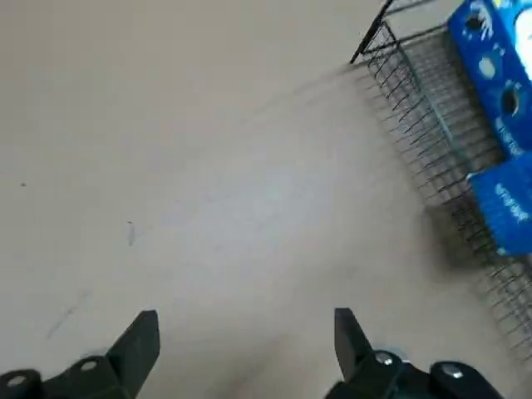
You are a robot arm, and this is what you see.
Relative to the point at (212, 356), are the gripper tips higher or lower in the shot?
higher
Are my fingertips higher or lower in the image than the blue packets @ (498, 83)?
lower
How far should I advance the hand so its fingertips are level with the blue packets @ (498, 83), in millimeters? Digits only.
168
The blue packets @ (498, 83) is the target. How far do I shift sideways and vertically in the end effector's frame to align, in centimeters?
22.8 to the right, 14.8 up
